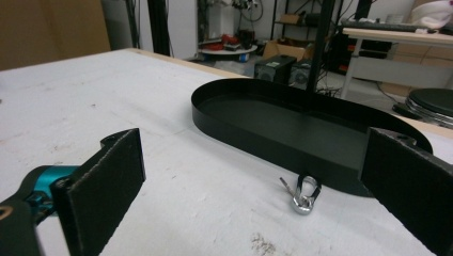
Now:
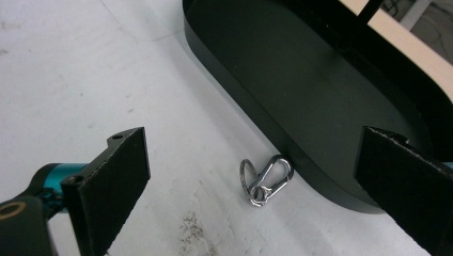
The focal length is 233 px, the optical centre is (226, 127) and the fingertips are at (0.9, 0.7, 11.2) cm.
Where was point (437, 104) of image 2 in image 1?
[394, 124]
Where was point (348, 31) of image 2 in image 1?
[304, 100]
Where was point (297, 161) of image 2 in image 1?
[318, 176]
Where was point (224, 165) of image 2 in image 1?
[265, 194]
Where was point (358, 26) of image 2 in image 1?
[308, 95]
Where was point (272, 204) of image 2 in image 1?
[318, 210]
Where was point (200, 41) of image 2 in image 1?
[213, 119]
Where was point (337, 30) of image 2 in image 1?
[297, 104]
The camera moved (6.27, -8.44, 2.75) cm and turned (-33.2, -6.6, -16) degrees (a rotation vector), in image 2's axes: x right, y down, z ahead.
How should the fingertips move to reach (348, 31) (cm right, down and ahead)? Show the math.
Same point in image 1: (304, 100)
Lens distortion: small
With the camera's turn undone = (304, 100) rotated by (33.2, 6.6, 16) degrees = (390, -32)
Shift in y = -32 - 31 = -63 px
Pixels from centre = -32 - 127 = -159 px
Depth = (focal length * move down - pixels from centre * move ahead) / shift = (233 * (-8.44) - (-159) * 2.75) / (-63) = (-1966.52 - (-437.25)) / (-63) = -1529.27 / (-63) = 24.3 cm
Right of the camera ~ 12.9 cm
Down from the camera ~ -10.2 cm
Offset = (right, down, depth) - fingertips = (12.9, -10.2, 24.3) - (0.9, 0.7, 11.2) = (12.0, -10.9, 13.1) cm
Between the fingers? no
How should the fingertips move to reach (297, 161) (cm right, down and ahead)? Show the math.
Same point in image 1: (318, 176)
Lens distortion: small
With the camera's turn undone = (318, 176) rotated by (33.2, 6.6, 16) degrees = (354, 67)
Shift in y = 67 - 161 = -94 px
Pixels from centre = 67 - 127 = -60 px
Depth = (focal length * move down - pixels from centre * move ahead) / shift = (233 * (-8.44) - (-60) * 2.75) / (-94) = (-1966.52 - (-165)) / (-94) = -1801.52 / (-94) = 19.2 cm
Right of the camera = (x - centre x) * depth / focal length = (297 - 226) * 19.2 / 233 = 5.9 cm
Down from the camera = (y - centre y) * depth / focal length = (161 - 127) * 19.2 / 233 = 2.8 cm
Offset = (right, down, depth) - fingertips = (5.9, 2.8, 19.2) - (0.9, 0.7, 11.2) = (5.0, 2.1, 8.0) cm
Between the fingers? no
